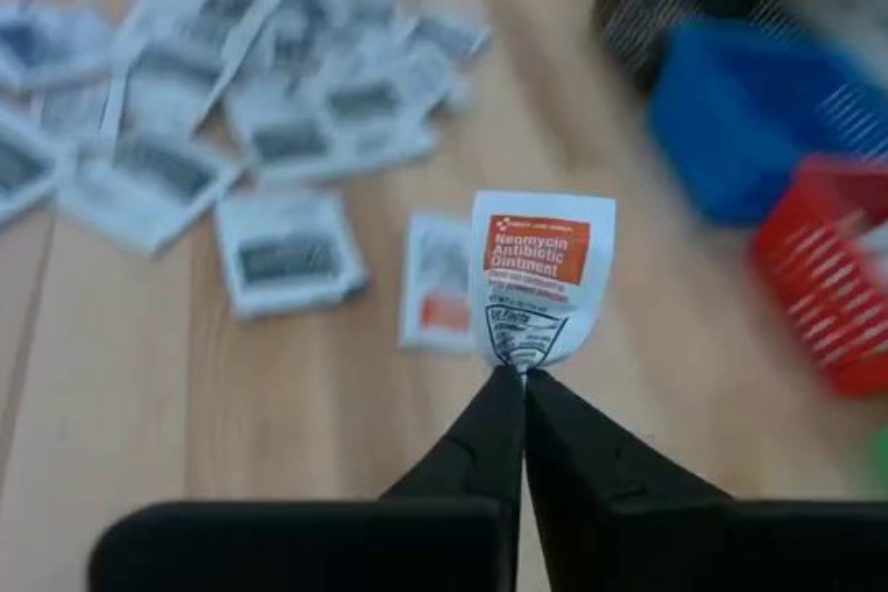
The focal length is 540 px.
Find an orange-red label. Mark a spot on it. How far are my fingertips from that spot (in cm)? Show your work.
Where the fingertips would meet: pixel (522, 388), depth ≈ 10.9 cm
Orange-red label: pixel (536, 247), depth ≈ 11.0 cm
Ahead = object depth - fingertip depth = 11.0 - 10.9 = 0.1 cm
Right of the fingertips ≈ 0.3 cm
Down from the fingertips ≈ -2.9 cm
Straight-line distance = √(ahead² + right² + down²) = √(0.1² + 0.3² + (-2.9)²) = 2.9 cm
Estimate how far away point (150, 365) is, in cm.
17.2
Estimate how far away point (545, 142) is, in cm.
29.8
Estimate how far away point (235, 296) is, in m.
0.192
